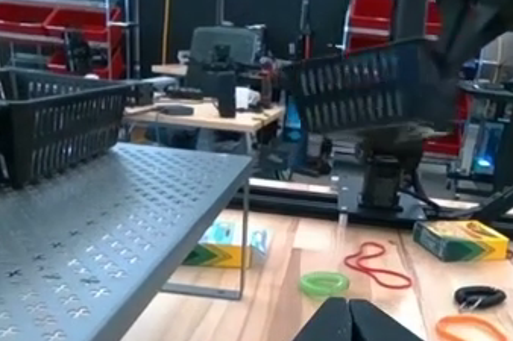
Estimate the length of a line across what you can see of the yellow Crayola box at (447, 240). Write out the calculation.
Physical span ≈ 11.5 cm
Edge pixels: (415, 240), (507, 240)
Span in the image = 507 - 415 = 92 px
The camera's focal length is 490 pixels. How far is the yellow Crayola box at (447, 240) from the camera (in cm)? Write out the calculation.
Distance = focal length × physical span / span in the image = 490 × 11.5 / 92 = 61.2 cm
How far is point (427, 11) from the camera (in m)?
0.45
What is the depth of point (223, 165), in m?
0.40
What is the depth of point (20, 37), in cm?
333.9
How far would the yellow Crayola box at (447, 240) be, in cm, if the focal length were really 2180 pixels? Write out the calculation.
Distance = focal length × physical span / span in the image = 2180 × 11.5 / 92 = 272.5 cm
